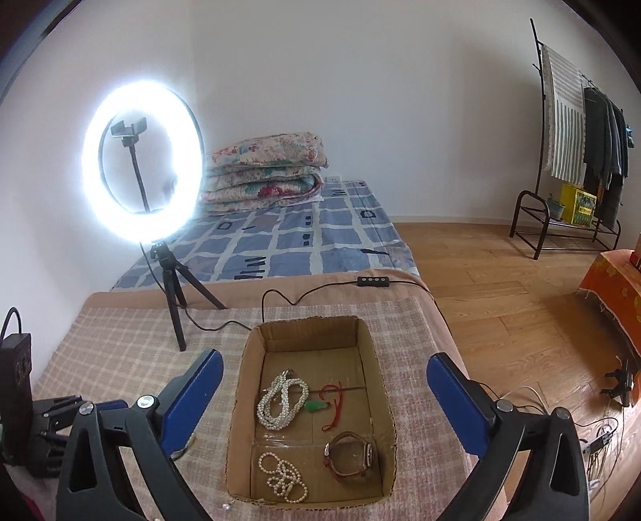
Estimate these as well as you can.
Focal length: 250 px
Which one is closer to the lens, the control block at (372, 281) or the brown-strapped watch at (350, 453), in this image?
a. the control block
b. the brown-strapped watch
b
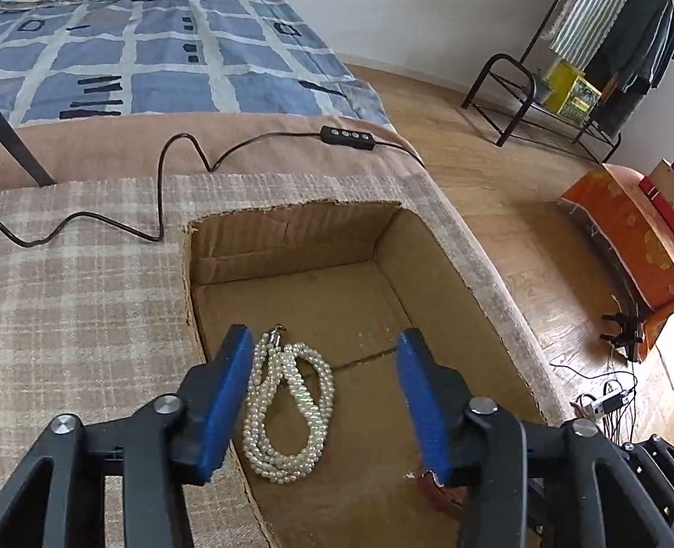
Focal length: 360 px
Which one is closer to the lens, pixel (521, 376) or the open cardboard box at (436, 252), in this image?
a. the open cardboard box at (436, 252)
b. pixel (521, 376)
b
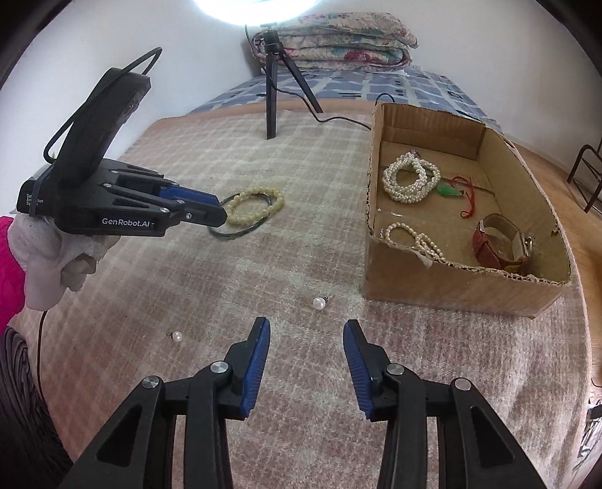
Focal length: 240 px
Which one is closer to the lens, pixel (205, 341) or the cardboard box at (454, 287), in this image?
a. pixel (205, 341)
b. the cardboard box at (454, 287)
b
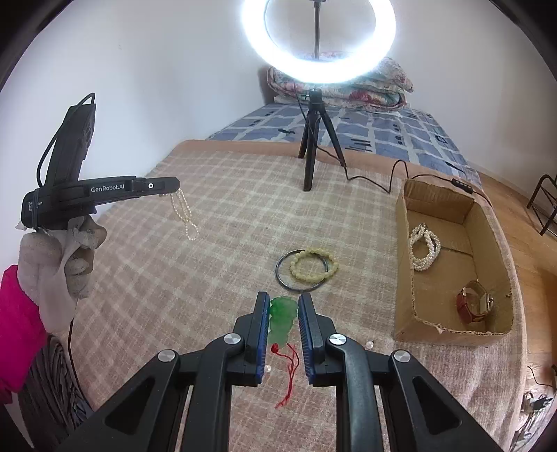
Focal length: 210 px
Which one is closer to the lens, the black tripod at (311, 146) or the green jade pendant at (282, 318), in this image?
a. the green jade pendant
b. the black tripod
a
